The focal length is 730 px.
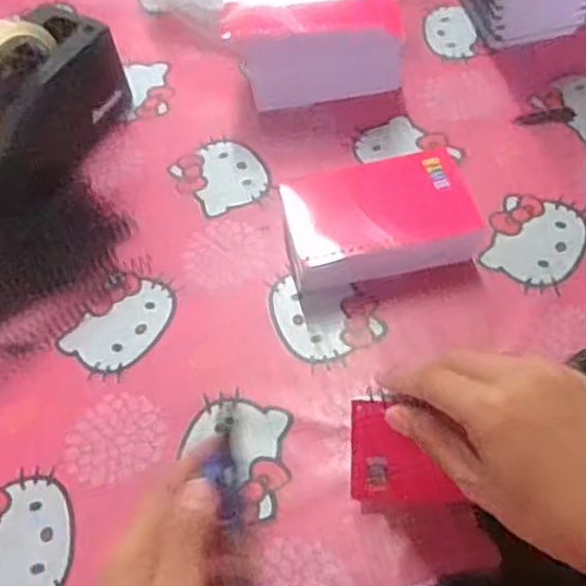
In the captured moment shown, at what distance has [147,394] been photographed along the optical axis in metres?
0.523

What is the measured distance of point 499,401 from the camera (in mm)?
354

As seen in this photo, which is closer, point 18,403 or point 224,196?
point 18,403

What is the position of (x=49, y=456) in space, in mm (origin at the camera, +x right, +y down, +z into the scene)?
(-165, 110, 503)

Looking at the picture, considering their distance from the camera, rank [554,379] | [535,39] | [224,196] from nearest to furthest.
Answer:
[554,379], [224,196], [535,39]

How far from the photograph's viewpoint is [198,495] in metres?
0.372

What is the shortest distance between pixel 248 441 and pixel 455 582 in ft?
0.500

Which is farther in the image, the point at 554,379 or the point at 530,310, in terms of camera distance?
the point at 530,310

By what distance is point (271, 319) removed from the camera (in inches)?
21.54

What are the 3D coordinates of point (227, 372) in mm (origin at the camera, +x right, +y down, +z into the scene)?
(-47, 56, 528)

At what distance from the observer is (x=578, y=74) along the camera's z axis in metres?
0.648

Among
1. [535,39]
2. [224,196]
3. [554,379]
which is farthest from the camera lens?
[535,39]

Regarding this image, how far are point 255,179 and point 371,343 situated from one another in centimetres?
18.2

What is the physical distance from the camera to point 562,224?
0.571m

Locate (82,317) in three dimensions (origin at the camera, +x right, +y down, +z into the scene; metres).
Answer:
(-0.162, 0.017, 0.560)

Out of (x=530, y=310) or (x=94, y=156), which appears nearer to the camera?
(x=530, y=310)

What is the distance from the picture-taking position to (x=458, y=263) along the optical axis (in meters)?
0.558

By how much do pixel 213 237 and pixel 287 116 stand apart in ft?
0.499

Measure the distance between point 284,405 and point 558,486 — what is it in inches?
8.32

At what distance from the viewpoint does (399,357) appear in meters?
0.522

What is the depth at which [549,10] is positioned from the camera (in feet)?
2.149

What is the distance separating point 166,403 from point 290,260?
145 mm

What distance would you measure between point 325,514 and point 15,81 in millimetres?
408
